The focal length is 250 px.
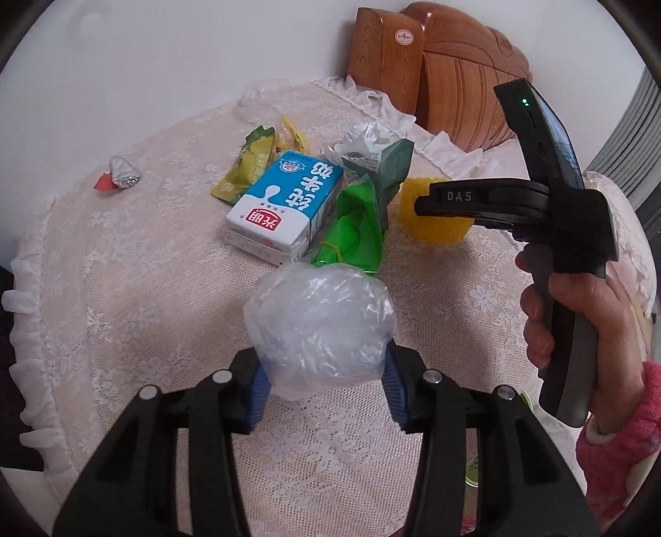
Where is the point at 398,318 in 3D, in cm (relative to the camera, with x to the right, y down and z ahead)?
(6.0, 4.1, 20.2)

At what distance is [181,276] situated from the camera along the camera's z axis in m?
0.204

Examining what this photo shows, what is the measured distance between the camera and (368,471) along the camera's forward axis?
5.50 inches

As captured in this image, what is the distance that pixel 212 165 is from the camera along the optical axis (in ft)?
0.904

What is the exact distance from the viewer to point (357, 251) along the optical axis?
0.195 meters

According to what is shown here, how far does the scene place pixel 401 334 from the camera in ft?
0.639

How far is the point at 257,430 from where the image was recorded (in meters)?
0.150

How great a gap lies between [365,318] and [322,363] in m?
0.023

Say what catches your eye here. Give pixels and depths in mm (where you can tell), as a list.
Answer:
- foil candy wrapper (120, 178): 228 mm
- lace-covered table (124, 289)
- blue-and-white milk carton (285, 207): 196 mm
- crumpled clear plastic ball (320, 322)

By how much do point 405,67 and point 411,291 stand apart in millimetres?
472

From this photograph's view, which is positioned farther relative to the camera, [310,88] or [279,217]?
[310,88]

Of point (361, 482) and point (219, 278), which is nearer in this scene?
point (361, 482)

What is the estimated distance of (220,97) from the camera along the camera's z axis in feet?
1.125

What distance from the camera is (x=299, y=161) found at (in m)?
0.227

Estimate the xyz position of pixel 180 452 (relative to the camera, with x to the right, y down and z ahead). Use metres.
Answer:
(-0.109, 0.139, 0.130)

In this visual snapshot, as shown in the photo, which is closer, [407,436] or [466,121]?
[407,436]

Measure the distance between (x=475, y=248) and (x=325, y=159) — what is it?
20.7 cm

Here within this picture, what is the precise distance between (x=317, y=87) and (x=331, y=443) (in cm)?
55.0
